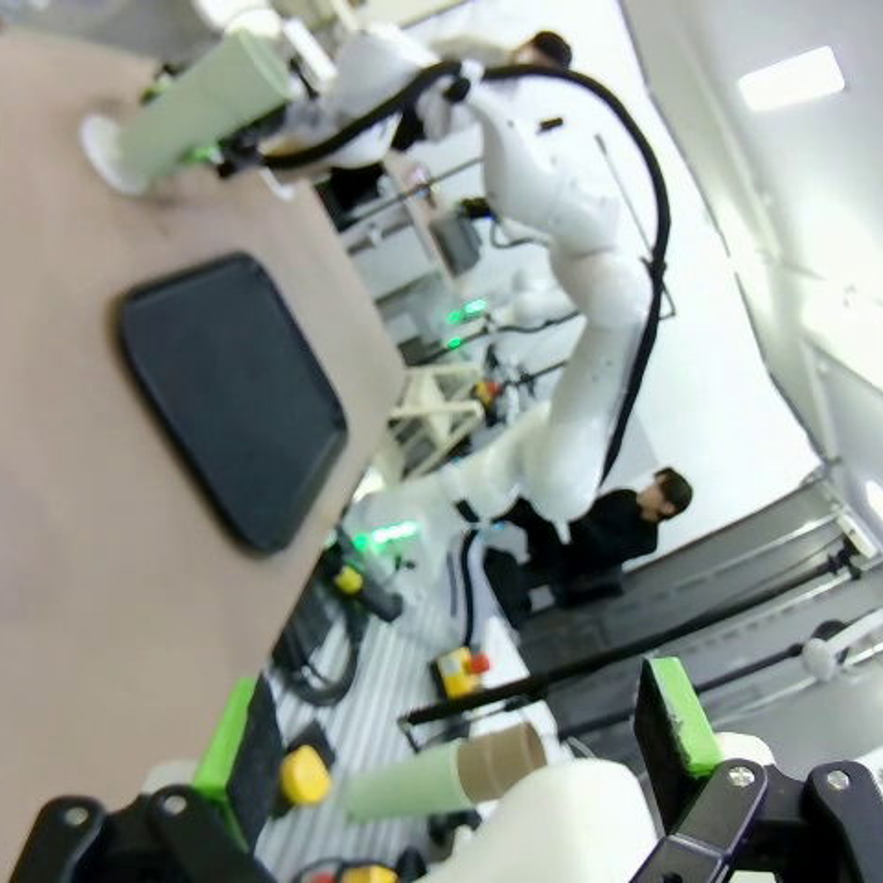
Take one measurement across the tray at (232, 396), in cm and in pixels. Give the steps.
Real size ≈ 26.9 cm
Edge pixels: (173, 276), (306, 513)
Apparent size = sqrt((306 - 173)^2 + (513 - 276)^2) = 272 px
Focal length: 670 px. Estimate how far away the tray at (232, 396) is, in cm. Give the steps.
Depth = focal length * real size / apparent size = 670 * 26.9 / 272 = 66.3 cm
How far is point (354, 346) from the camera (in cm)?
104.5
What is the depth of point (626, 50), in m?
3.491
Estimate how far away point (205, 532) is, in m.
0.516
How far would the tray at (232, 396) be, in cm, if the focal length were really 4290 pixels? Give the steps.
Depth = focal length * real size / apparent size = 4290 * 26.9 / 272 = 424.3 cm
